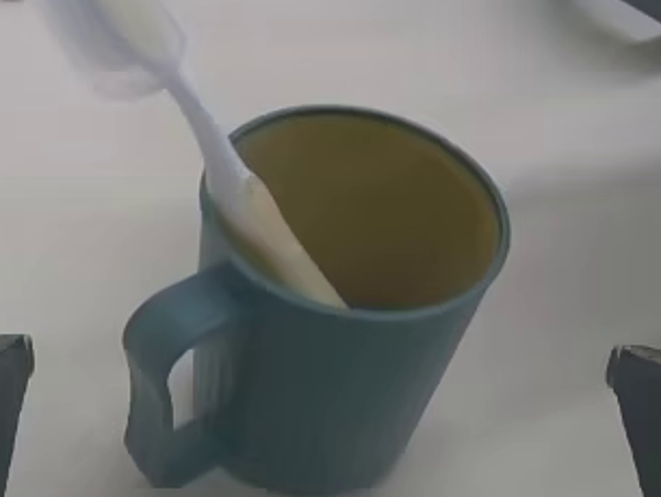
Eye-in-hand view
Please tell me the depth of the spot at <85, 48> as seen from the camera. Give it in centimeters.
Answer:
18.9cm
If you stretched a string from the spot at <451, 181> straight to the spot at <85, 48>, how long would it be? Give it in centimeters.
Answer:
10.0cm
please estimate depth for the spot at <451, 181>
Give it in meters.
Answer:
0.233m
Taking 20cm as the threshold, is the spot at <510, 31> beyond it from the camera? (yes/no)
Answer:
yes
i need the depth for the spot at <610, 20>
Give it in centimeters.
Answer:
48.3cm
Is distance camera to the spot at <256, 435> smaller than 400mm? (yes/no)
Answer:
yes
